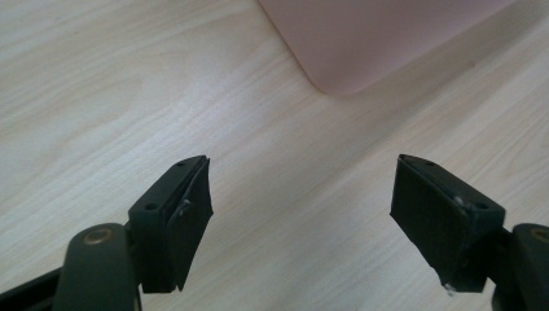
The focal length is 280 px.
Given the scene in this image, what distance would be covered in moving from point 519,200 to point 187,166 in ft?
0.778

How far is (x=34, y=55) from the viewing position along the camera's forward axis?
0.144 meters

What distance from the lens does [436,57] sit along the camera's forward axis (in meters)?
0.195

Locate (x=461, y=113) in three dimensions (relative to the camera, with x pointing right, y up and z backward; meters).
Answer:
(0.132, 0.030, -0.197)

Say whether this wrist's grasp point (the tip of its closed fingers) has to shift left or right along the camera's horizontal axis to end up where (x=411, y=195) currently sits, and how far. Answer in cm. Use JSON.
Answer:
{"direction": "right", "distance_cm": 3.5}

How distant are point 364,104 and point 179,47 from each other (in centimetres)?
11.8

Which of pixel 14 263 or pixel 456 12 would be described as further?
pixel 456 12

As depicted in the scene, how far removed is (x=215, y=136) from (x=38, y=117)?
0.295 feet

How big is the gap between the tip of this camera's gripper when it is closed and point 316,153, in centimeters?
6.2

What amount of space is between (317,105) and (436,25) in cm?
10.8

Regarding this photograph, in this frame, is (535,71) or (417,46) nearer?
(417,46)

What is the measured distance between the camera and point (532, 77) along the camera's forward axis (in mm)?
212

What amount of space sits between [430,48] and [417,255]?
14.2 cm

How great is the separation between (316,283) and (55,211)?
0.148 metres

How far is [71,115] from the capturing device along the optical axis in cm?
14.6

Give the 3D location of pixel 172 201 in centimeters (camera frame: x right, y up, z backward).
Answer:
(-2.6, -1.2, -7.3)

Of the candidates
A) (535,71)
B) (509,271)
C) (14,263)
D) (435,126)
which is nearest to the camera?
(509,271)

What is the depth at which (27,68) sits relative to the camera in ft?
0.471

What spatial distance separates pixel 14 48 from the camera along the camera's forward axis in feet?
0.468

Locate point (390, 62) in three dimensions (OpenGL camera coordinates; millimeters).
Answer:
(77, 62, -187)

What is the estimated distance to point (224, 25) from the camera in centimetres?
16.5

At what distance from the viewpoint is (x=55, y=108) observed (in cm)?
14.5

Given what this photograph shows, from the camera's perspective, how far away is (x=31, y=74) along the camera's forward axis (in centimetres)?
14.4

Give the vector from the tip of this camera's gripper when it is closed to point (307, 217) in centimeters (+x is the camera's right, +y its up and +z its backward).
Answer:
(1.0, -2.9, -5.6)

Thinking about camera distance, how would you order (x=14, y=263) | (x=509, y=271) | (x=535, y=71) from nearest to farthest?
1. (x=509, y=271)
2. (x=14, y=263)
3. (x=535, y=71)

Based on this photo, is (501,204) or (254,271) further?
(501,204)

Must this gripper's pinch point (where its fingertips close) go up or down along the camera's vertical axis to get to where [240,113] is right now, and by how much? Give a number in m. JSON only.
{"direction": "up", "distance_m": 0.032}
